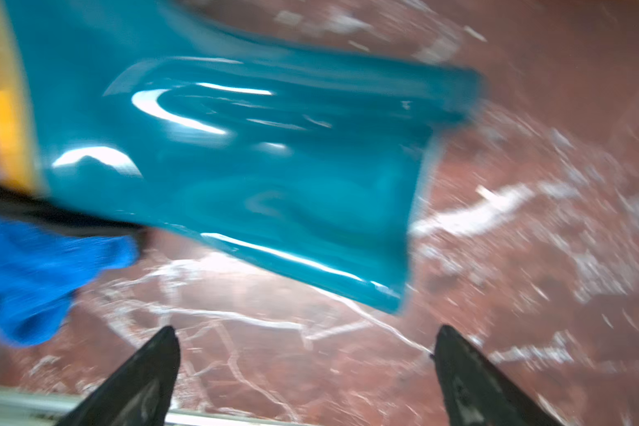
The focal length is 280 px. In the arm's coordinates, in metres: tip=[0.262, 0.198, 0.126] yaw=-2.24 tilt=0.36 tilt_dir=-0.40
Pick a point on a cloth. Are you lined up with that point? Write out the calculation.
Cloth: at (8, 268)
Where the gripper would land: (322, 233)
Offset right in the picture ≈ -0.217 m
Offset up in the picture ≈ -0.019 m
Picture right, in the arm's axes = (cos(yaw), sin(yaw)) = (cos(-2.24), sin(-2.24)) = (-0.620, -0.784)
Picture up, in the arm's axes = (-sin(yaw), cos(yaw)) = (0.784, -0.620)
Move = offset right * picture right + offset up * picture up = -0.217 * (-0.620, -0.784) + (-0.019) * (0.784, -0.620) = (0.120, 0.182) m
New position = tip + move = (0.262, 0.198) + (0.120, 0.182) = (0.382, 0.380) m
Distance to move = sqrt(0.120^2 + 0.182^2) = 0.218 m
Lined up (within 0.02 m)? 0.218 >= 0.02, so no
